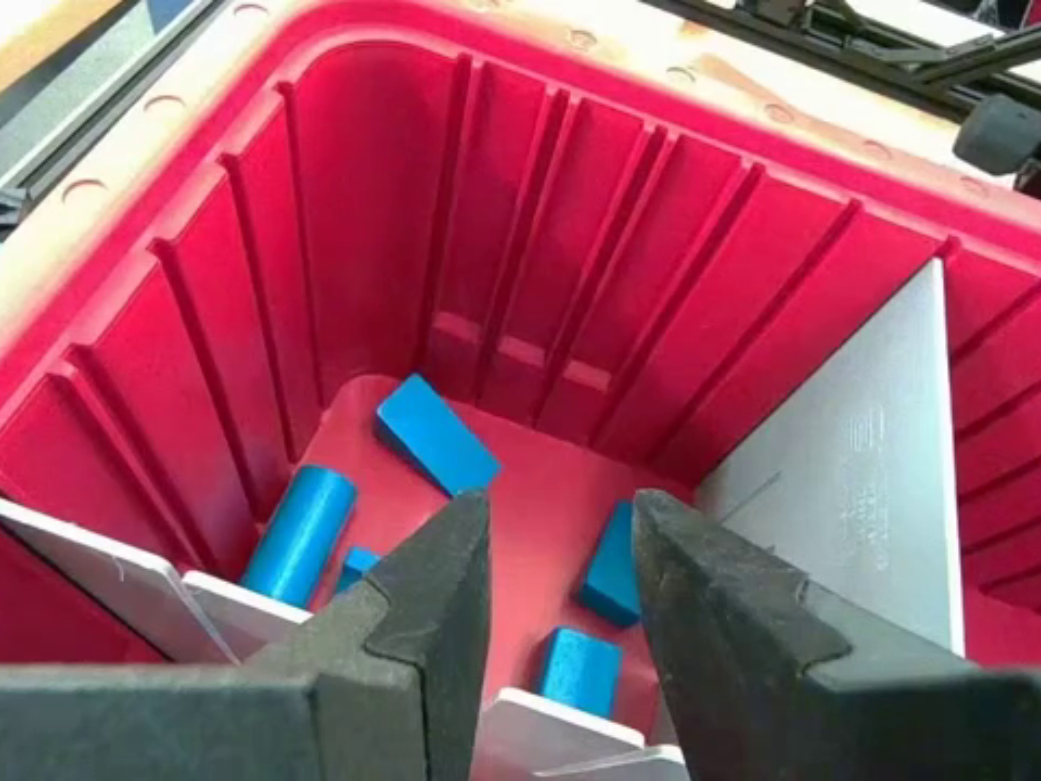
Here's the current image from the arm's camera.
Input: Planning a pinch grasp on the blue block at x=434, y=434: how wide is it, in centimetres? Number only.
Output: 3
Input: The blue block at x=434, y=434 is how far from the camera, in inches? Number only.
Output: 14
